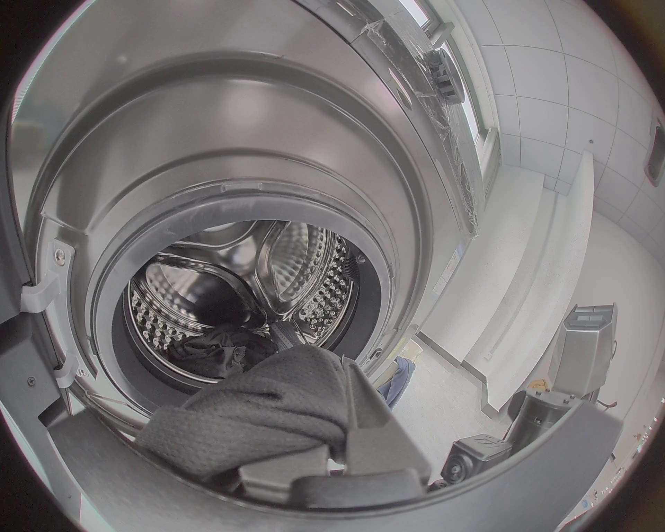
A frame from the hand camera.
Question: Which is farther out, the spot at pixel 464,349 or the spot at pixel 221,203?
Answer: the spot at pixel 464,349

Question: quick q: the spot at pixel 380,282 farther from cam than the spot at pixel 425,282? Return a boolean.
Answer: false

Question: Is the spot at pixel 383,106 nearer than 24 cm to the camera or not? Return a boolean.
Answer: true

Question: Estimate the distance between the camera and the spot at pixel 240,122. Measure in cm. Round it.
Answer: 7 cm

